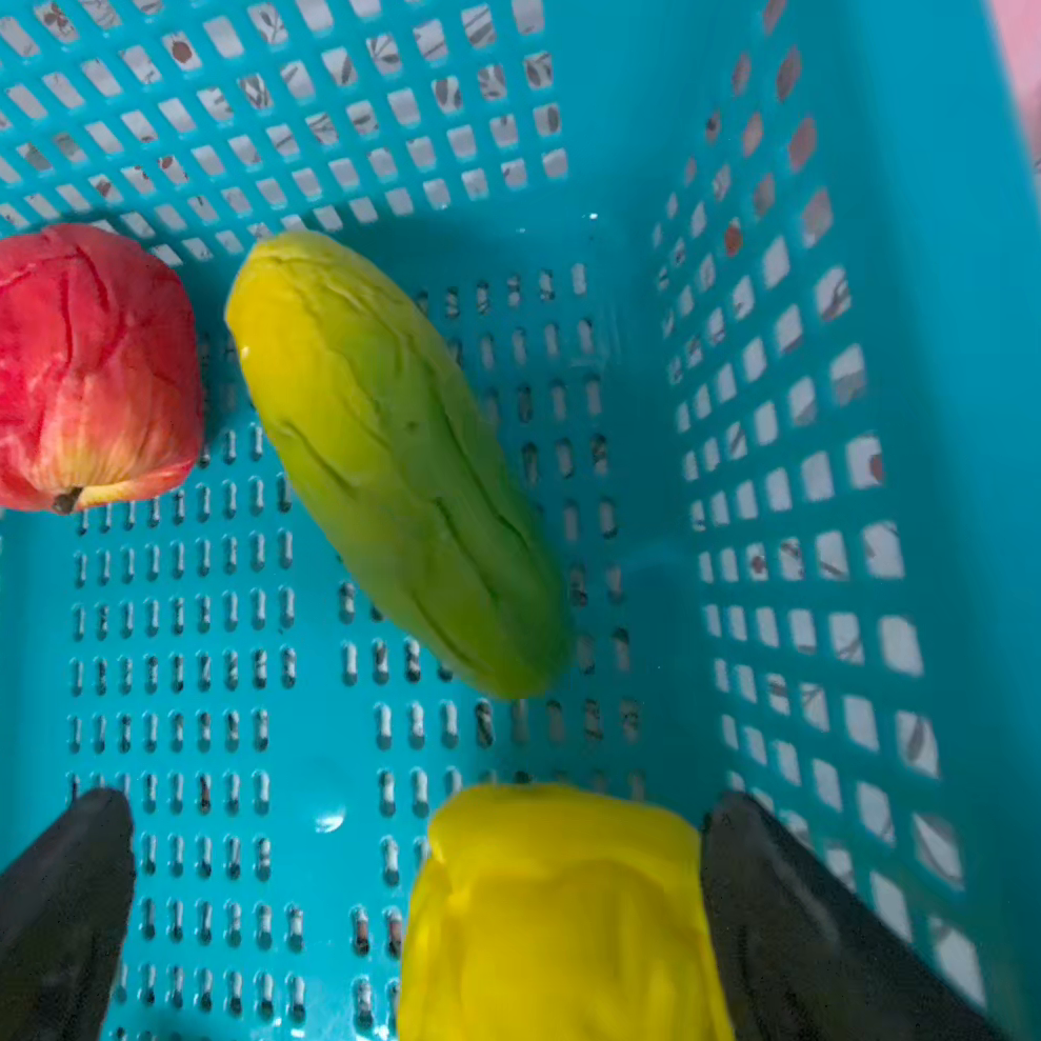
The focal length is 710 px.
The horizontal direction the teal basket located at 606,62 must move in the image to reach the yellow-green fruit located at 396,465 is left.
The way the yellow-green fruit located at 396,465 must go, vertically in the frame, to land at the teal basket located at 606,62 is up.
